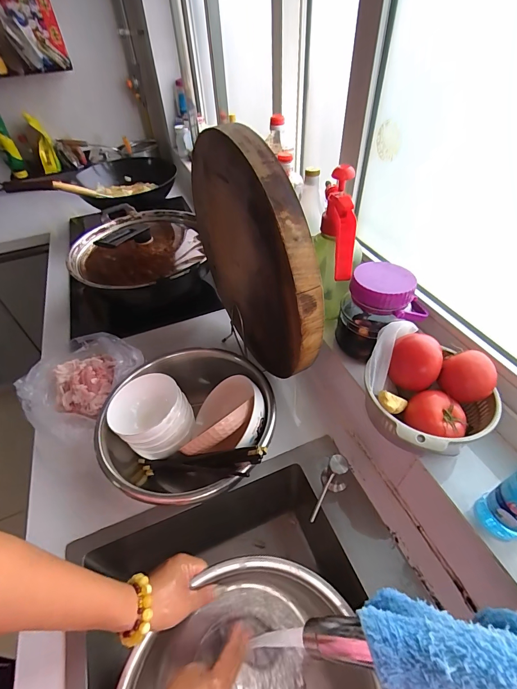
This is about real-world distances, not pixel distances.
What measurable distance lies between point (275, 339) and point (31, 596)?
0.41 m

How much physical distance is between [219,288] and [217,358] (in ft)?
0.64

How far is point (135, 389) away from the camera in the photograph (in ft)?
1.84

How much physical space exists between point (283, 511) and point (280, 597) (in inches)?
6.19

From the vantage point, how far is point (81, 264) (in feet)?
2.75

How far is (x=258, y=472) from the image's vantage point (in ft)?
1.82

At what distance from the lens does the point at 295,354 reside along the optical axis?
0.48 m

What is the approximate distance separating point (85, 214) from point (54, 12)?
3.402 feet

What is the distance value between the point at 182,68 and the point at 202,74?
0.765ft

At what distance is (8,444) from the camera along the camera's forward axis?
60.70 inches

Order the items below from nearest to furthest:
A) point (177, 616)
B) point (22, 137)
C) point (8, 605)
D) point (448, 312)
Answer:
point (8, 605), point (177, 616), point (448, 312), point (22, 137)

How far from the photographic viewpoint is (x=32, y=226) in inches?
59.67

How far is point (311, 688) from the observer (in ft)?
1.66

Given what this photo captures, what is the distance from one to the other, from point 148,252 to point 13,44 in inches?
54.55

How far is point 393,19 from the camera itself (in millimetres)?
461

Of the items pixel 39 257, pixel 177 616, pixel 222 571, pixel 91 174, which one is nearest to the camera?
pixel 177 616

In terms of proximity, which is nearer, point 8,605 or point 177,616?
point 8,605

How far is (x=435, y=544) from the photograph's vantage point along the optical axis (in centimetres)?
47.3

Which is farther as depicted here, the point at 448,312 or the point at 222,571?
the point at 448,312

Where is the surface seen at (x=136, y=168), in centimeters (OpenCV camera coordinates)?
(-44.6, -64.2, 121.3)

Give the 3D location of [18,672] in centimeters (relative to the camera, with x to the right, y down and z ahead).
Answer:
(-27.4, 37.4, 37.9)

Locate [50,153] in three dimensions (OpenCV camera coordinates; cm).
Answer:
(-94.6, -87.0, 151.6)

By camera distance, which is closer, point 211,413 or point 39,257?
point 211,413
